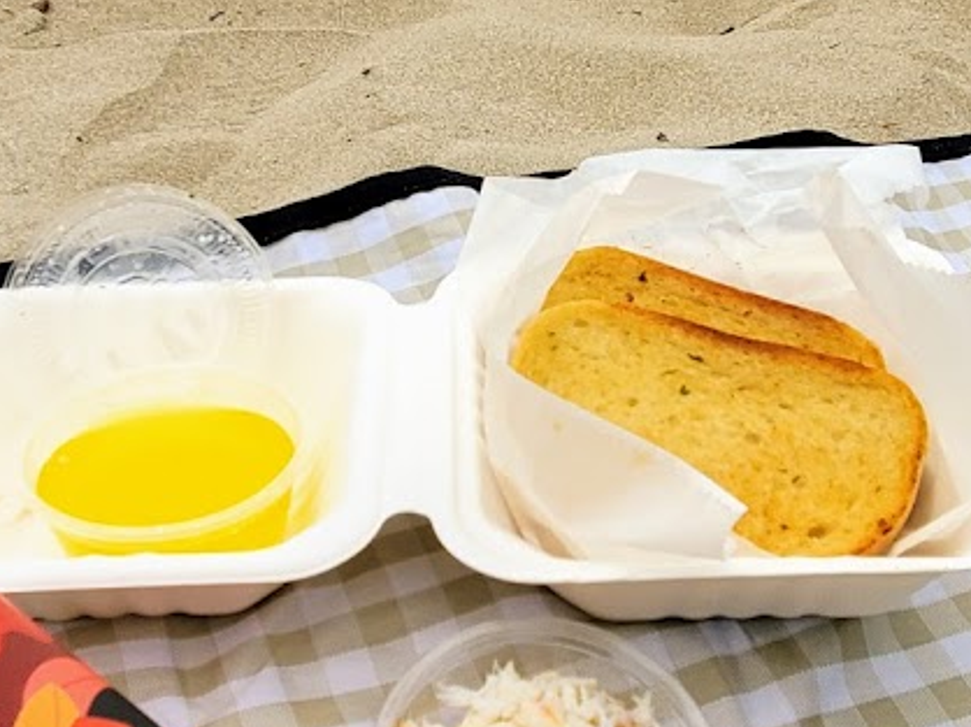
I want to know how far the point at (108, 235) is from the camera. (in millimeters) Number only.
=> 513
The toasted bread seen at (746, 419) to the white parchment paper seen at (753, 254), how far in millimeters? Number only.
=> 70
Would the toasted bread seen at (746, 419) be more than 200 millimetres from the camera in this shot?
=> Yes.
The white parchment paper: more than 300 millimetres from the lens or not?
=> Yes.
